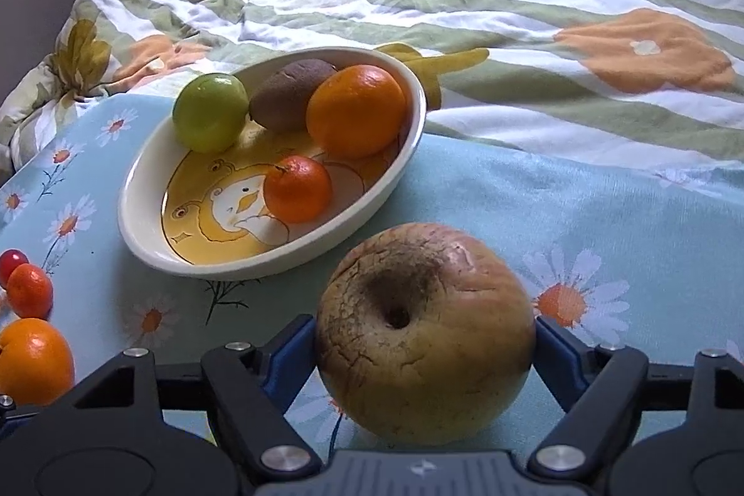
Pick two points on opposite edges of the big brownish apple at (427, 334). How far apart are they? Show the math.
True size ~ 5.7 cm
Edge pixels: (317, 334), (534, 334)
Size in pixels = 534 - 317 = 217 px
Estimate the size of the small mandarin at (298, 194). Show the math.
True size ~ 3.6 cm
Edge pixels: (293, 154), (302, 223)
Size in pixels = sqrt((302 - 293)**2 + (223 - 154)**2) = 70 px
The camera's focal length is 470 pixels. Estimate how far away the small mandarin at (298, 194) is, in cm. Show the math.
Depth = focal length * true size / size in pixels = 470 * 3.6 / 70 = 24.2 cm
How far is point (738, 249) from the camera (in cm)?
19.4
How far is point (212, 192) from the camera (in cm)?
27.5
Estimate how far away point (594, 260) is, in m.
0.207
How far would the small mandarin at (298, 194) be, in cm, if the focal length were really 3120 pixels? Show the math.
Depth = focal length * true size / size in pixels = 3120 * 3.6 / 70 = 160.5 cm
